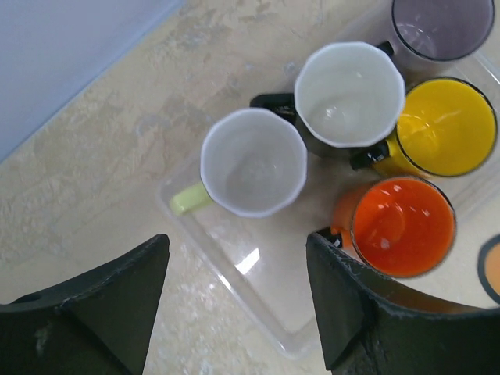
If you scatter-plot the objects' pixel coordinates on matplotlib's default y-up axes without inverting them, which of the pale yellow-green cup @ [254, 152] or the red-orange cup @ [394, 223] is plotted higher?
The red-orange cup.
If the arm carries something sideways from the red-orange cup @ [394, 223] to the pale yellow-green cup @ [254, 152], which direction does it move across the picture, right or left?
Left.
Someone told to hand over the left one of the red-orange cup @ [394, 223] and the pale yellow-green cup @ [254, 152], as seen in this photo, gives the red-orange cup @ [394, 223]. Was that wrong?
Yes.
